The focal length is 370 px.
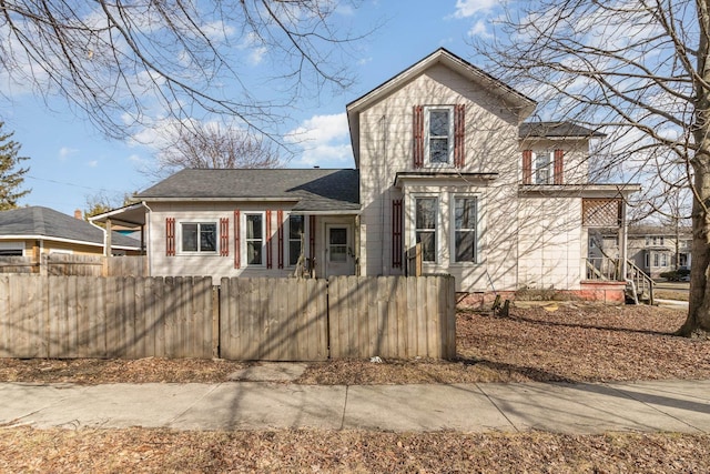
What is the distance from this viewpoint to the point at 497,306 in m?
10.4

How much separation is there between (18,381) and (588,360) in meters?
8.58

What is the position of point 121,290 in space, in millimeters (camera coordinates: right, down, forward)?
(-3899, 889, 6156)

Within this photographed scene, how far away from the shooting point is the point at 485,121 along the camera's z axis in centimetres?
1167

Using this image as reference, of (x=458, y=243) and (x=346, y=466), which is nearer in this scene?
(x=346, y=466)

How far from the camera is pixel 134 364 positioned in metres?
5.70

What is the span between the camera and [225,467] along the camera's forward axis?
3018mm

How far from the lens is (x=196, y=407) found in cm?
424

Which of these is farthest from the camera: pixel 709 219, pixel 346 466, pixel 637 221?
pixel 637 221

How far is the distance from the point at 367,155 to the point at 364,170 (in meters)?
0.46

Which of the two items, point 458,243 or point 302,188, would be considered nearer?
point 458,243

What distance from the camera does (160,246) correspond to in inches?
520

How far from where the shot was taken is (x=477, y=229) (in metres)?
11.0

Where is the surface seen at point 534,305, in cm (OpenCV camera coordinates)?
(538, 207, 1107)

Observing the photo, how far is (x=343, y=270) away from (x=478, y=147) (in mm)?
6076

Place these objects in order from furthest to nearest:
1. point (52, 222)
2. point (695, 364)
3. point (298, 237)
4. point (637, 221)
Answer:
point (52, 222)
point (298, 237)
point (637, 221)
point (695, 364)

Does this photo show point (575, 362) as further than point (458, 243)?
No

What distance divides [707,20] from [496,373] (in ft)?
25.4

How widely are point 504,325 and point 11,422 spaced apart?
8713 millimetres

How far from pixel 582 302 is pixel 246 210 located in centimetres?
1171

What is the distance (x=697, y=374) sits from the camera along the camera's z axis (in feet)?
17.7

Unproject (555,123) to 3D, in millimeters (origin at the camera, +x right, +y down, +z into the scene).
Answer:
(4791, -2707, 8820)

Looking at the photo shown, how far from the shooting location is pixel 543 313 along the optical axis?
33.8 feet
